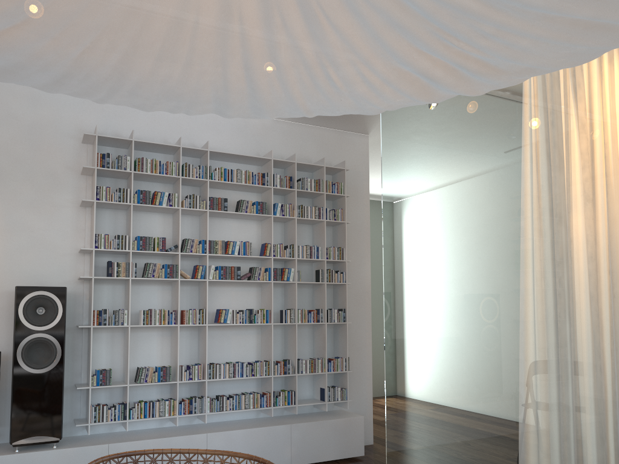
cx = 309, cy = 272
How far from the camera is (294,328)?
4.24 meters

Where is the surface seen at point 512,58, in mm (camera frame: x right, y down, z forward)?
(244, -257, 644)

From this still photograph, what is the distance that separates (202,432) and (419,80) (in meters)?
3.43

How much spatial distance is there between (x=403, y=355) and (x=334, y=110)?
4.54ft

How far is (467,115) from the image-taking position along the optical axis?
5.90ft

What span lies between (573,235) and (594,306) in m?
0.20

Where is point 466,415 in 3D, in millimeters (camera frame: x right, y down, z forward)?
(516, 474, 1760)

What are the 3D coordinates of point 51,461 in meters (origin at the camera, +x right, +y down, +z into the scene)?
(-1.57, 1.15, 3.26)

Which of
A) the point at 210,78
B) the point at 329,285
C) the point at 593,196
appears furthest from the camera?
the point at 329,285

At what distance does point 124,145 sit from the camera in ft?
12.6

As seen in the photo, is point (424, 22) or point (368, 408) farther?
point (368, 408)

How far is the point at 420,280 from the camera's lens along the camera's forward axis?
1.99m

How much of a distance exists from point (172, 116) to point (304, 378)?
2342 mm

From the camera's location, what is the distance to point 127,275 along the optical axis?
145 inches

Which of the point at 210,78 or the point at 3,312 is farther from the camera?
the point at 3,312

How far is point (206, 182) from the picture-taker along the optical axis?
400cm

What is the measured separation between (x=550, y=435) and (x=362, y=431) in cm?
292

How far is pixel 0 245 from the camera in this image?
11.6 feet

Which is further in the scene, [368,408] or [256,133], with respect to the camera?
[368,408]

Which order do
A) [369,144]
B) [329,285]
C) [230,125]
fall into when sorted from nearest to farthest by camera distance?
[230,125]
[329,285]
[369,144]

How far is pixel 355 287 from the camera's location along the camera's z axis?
15.6ft

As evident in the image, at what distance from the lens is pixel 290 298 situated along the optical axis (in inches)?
170

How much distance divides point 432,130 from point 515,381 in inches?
36.8
